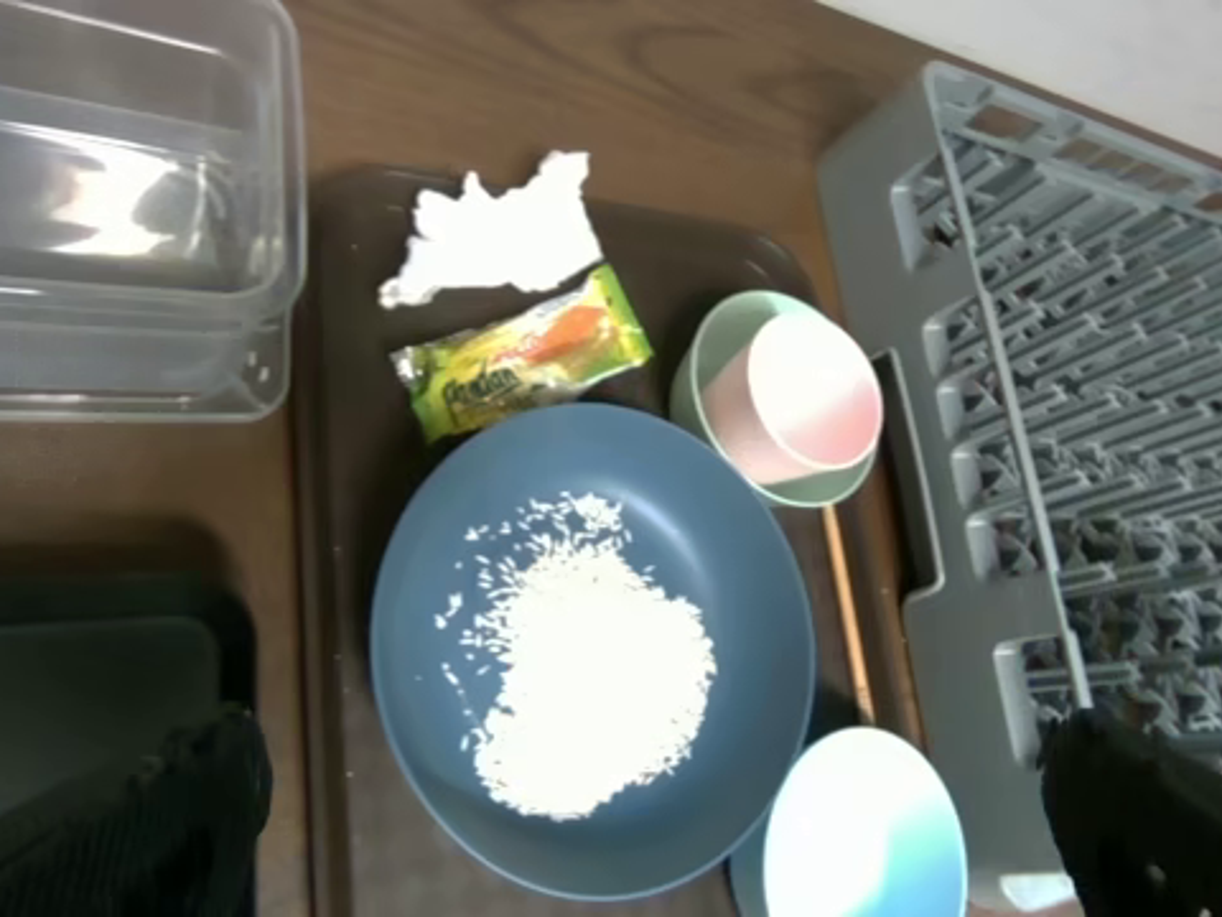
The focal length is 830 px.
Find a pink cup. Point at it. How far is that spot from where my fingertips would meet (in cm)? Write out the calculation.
Where the fingertips would meet: at (648, 753), depth ≈ 9.5 cm
Pink cup: at (793, 396), depth ≈ 38.8 cm
Ahead = object depth − fingertip depth = 38.8 − 9.5 = 29.3 cm
Right of the fingertips ≈ 6.5 cm
Down from the fingertips ≈ -6.4 cm
Total distance = √(ahead² + right² + down²) = √(29.3² + 6.5² + (-6.4)²) = 30.7 cm
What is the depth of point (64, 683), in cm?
29.0
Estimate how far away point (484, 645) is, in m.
0.36
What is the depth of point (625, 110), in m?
0.51
